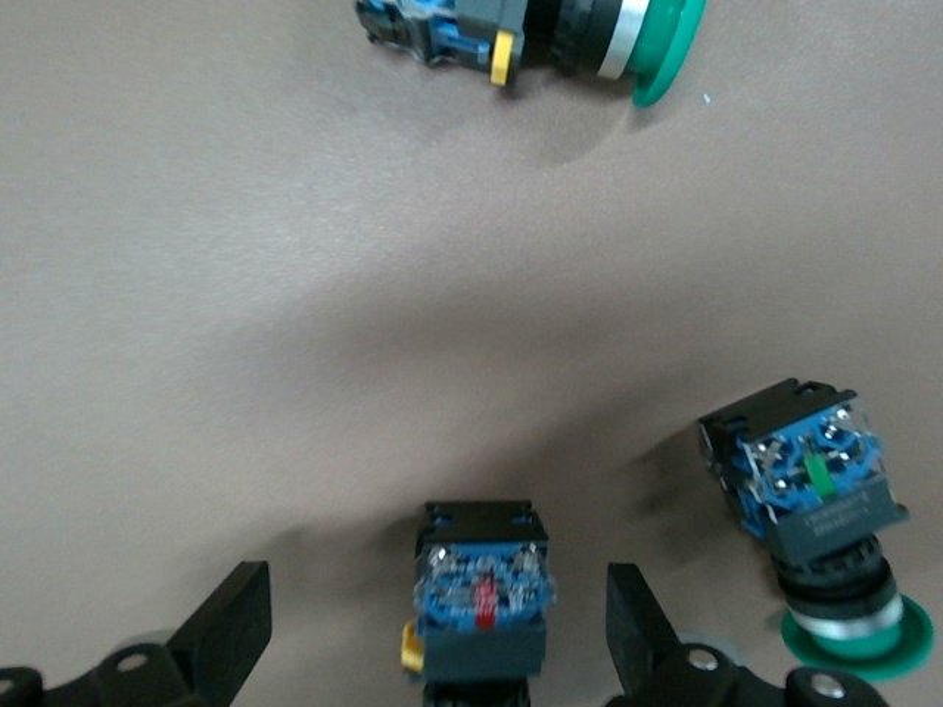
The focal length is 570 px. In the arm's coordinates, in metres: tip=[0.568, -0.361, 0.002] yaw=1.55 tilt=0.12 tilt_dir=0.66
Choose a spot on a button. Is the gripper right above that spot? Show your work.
Button: at (485, 589)
Going straight down, the gripper lands at: (440, 575)
Offset right in the image ≈ 0.012 m
Offset up in the image ≈ 0.003 m
Image right, in the arm's axes = (cos(yaw), sin(yaw)) = (cos(1.55), sin(1.55)) = (0.021, 1.000)
Image up, in the arm's axes = (-sin(yaw), cos(yaw)) = (-1.000, 0.021)
Move = offset right × image right + offset up × image up = 0.012 × (0.021, 1.000) + 0.003 × (-1.000, 0.021) = (-0.003, 0.012) m
Target = tip + move = (0.568, -0.361) + (-0.003, 0.012) = (0.565, -0.349) m
Length of the move = √((-0.003)² + 0.012²) = 0.012 m
Lined up (within 0.02 m)? 0.012 < 0.02, so yes
